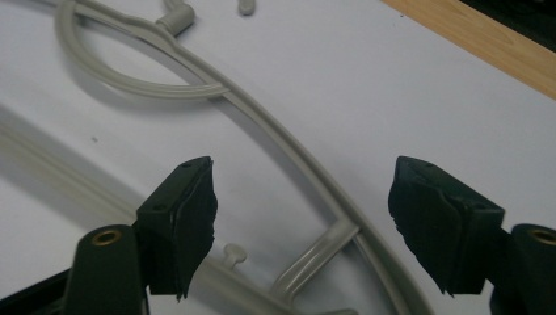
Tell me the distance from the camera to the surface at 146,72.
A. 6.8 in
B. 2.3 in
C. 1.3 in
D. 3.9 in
A

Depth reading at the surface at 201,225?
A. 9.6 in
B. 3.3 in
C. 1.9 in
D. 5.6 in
B

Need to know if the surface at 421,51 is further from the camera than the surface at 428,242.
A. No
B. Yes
B

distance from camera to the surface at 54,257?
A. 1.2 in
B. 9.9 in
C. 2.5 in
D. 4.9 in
D

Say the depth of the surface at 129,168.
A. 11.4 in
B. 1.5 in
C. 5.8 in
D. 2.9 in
C

